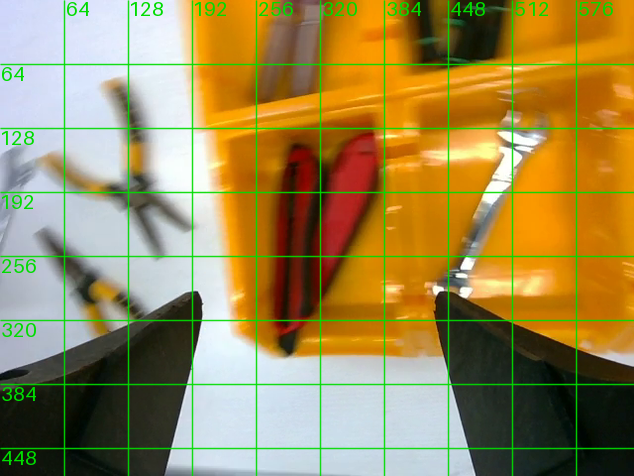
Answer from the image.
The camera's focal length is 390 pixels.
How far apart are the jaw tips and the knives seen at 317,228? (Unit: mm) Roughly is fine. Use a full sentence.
Measured from the fingertips, the knives seen at 317,228 is 152 mm away.
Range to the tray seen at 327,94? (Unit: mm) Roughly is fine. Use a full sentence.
Measured from the camera, the tray seen at 327,94 is 224 mm away.
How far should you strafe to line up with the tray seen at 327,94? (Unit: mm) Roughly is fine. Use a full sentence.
For the fingers to line up with the tray seen at 327,94, the hand should shift 6 mm to the right.
